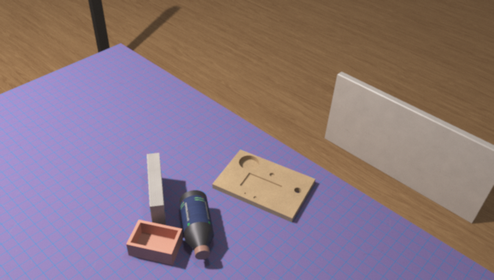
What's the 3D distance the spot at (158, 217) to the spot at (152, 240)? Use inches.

Approx. 2.0 inches

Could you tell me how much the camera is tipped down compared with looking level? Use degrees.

Approx. 42°

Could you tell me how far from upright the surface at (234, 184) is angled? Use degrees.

Approx. 90°

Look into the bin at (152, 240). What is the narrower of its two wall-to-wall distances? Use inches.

Approx. 2.1 inches

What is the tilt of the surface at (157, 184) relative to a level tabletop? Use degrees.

Approx. 0°

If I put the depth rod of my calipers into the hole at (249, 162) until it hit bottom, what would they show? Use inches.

Approx. 0.5 inches

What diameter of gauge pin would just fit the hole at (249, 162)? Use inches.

Approx. 2.0 inches

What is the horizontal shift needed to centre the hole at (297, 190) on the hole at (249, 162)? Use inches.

Approx. 5.7 inches

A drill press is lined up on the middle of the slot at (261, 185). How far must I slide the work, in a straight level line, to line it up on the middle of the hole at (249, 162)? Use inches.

Approx. 3.2 inches

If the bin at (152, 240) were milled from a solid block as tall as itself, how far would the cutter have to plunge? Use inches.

Approx. 1.3 inches

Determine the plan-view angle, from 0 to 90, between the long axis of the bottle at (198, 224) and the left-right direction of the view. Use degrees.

Approx. 78°

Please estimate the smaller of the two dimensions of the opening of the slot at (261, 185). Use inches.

Approx. 1.9 inches

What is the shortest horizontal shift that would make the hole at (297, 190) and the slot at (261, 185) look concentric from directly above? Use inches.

Approx. 3.4 inches

